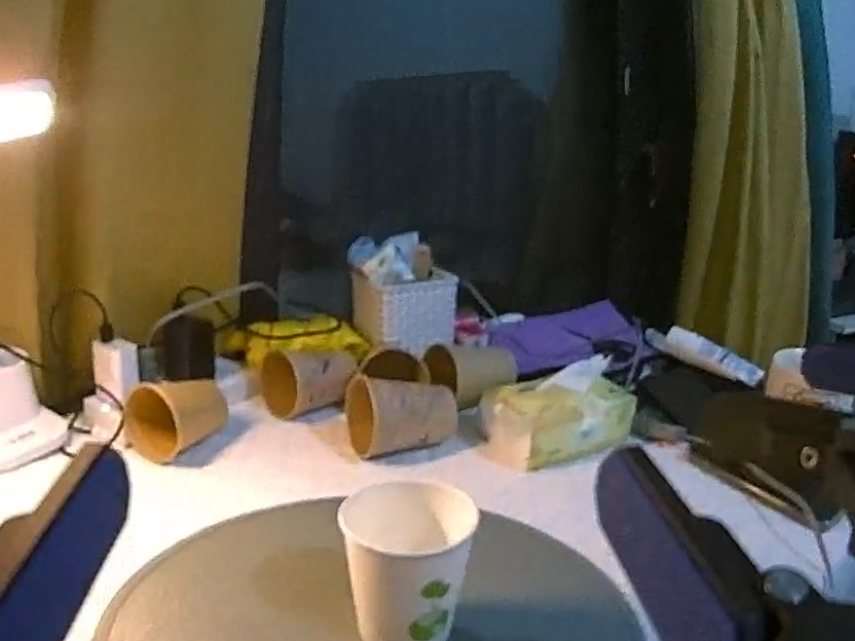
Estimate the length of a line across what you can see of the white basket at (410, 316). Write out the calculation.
Real size ≈ 12.0 cm
Edge pixels: (352, 314), (455, 311)
Size in the image = √((455 - 352)² + (314 - 311)²) = 103 px
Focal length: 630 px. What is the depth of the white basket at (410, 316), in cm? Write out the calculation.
Depth = focal length · real size / size in the image = 630 · 12.0 / 103 = 73.4 cm
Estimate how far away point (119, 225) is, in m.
0.580
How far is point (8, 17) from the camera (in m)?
0.441
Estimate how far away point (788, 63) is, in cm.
100.5
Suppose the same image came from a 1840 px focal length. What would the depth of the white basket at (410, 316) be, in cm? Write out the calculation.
Depth = focal length · real size / size in the image = 1840 · 12.0 / 103 = 214.4 cm
